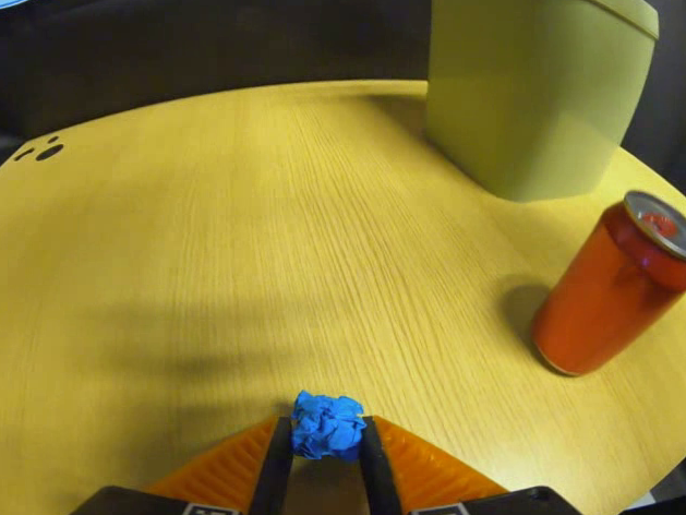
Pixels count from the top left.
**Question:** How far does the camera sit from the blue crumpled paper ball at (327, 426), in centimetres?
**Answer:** approx. 11.8 cm

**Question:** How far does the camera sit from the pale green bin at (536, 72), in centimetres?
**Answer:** approx. 21.0 cm

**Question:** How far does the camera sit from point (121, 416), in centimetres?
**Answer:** approx. 13.9 cm

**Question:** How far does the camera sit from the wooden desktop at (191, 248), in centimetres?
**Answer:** approx. 23.6 cm

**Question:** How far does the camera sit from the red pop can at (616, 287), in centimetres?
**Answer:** approx. 12.2 cm

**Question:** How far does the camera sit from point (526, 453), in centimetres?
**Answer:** approx. 13.0 cm

